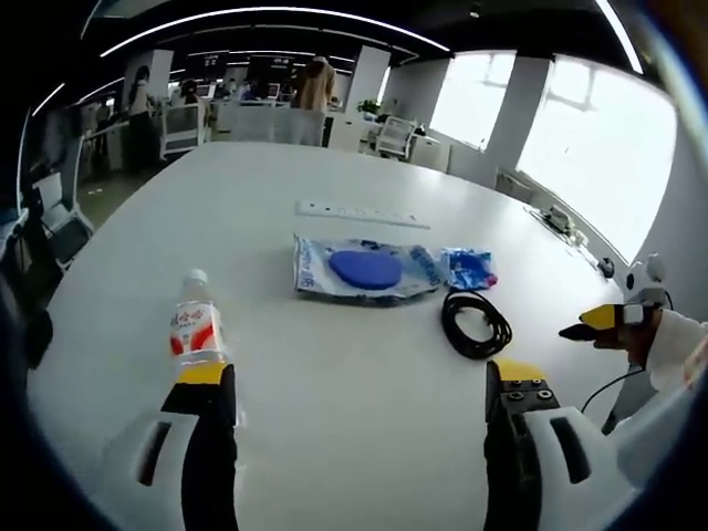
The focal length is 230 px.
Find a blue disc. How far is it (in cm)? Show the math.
Pixel: (365, 270)
Edges: (330, 268), (401, 272)
Apparent size = sqrt((401 - 330)**2 + (272 - 268)**2) = 71 px
True size ~ 10.3 cm
Distance = focal length * true size / apparent size = 230 * 10.3 / 71 = 33.4 cm
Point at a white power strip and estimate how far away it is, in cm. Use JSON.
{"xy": [318, 209], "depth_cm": 44.7}
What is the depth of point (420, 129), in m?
2.981
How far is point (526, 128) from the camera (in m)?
1.893
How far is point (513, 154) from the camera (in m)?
2.144
